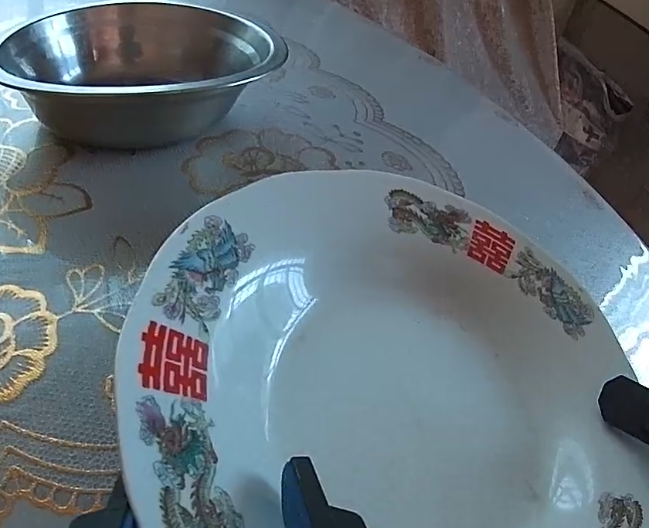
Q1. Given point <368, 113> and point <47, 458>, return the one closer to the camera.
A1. Point <47, 458>, it seems.

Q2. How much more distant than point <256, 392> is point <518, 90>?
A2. Estimated 107.9 cm.

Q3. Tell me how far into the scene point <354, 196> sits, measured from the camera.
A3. The depth is 18.8 cm.

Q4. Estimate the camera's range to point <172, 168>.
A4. 23.7 cm.

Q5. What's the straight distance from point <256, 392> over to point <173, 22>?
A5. 26.8 cm

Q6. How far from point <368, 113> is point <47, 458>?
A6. 31.0 cm

